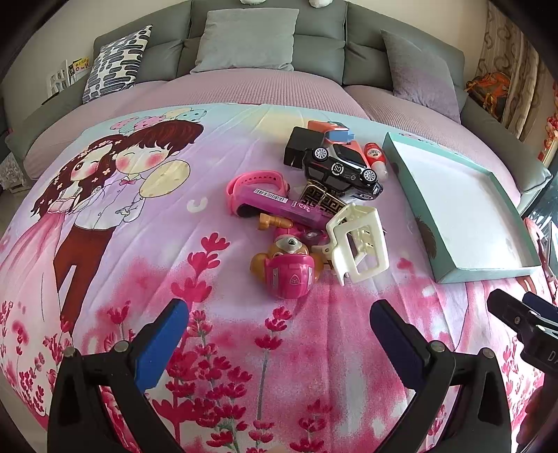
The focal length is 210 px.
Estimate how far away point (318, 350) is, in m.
0.124
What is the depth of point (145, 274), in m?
0.145
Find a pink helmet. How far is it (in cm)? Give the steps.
Pixel: (289, 273)
Opposite edges: (265, 276), (314, 276)
Size in pixels = 314 - 265 = 49 px
Real size ≈ 3.0 cm
Depth = focal length · real size / size in pixels = 210 · 3.0 / 49 = 12.9 cm
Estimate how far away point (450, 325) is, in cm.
13.2
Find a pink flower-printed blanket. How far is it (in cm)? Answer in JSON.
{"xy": [126, 225], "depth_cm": 17.3}
